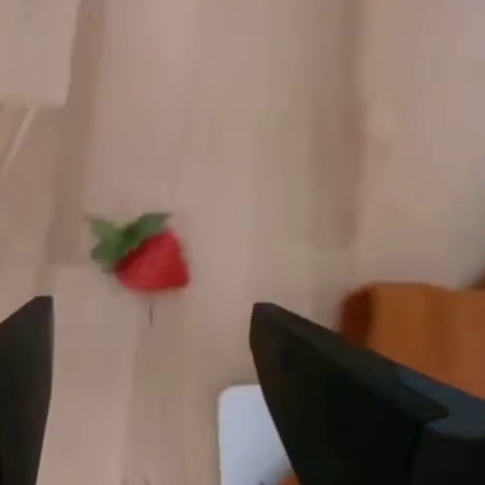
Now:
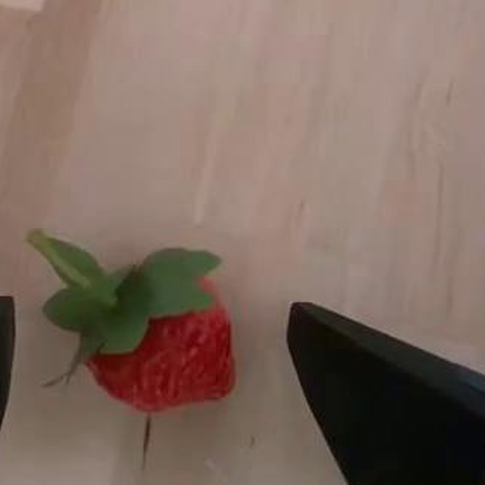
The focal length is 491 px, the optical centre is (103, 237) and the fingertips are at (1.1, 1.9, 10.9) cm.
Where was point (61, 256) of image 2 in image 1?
[98, 223]
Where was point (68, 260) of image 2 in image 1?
[98, 227]
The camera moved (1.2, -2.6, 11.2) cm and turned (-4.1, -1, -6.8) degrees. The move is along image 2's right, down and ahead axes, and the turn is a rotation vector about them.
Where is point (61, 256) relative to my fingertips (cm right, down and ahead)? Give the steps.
Same point in image 1: (98, 223)
Lens distortion: small
Corrected for the turn = (98, 223) rotated by (4.1, 1, 6.8) degrees = (110, 188)
Parallax in y = 188 − 256 = -68 px
Pixels from centre = 188 − 237 = -49 px
Depth = (focal length × move down − pixels from centre × move ahead) ÷ parallax = (491 × (-2.6) − (-49) × 11.2) ÷ (-68) = (-1276.6 − (-548.8)) ÷ (-68) = -727.8 ÷ (-68) = 10.7 cm
Right of the camera = (x − centre x) × depth ÷ focal length = (61 − 103) × 10.7 ÷ 491 = -0.9 cm
Down from the camera = (y − centre y) × depth ÷ focal length = (256 − 237) × 10.7 ÷ 491 = 0.4 cm
From the fingertips = (right, down, depth) − fingertips = (-0.9, 0.4, 10.7) − (1.1, 1.9, 10.9) = (-2.0, -1.5, -0.2) cm
Between the fingers? maybe
